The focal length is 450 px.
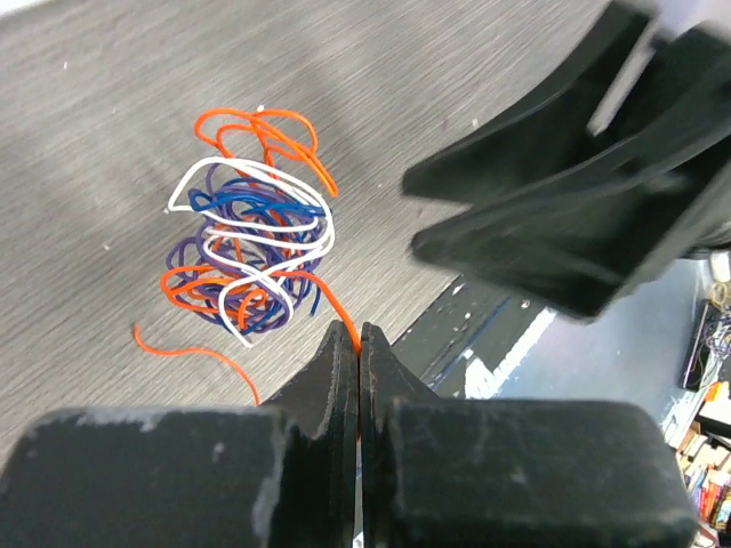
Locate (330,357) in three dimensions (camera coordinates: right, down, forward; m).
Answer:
(-0.008, 0.019, 0.106)

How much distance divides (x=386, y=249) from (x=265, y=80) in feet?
0.455

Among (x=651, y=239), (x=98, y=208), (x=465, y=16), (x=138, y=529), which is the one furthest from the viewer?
(x=465, y=16)

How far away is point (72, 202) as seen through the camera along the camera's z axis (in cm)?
21.3

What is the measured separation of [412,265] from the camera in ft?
1.137

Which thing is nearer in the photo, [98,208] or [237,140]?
[98,208]

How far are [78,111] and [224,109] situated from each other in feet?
0.232

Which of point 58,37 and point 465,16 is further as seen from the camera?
point 465,16

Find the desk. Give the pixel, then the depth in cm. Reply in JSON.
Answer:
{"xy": [103, 114], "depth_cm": 21.6}

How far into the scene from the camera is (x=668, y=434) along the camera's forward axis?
2.343ft

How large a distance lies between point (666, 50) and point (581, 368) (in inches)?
16.33

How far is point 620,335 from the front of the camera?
1.851ft

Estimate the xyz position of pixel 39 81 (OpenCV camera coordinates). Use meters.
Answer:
(-0.148, -0.088, 0.200)

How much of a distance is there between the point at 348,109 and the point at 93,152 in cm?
15.4

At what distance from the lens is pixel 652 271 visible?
0.173m

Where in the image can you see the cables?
(254, 254)

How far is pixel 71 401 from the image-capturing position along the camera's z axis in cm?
22.4

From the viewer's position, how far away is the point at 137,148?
227 millimetres

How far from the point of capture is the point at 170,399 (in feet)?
0.830
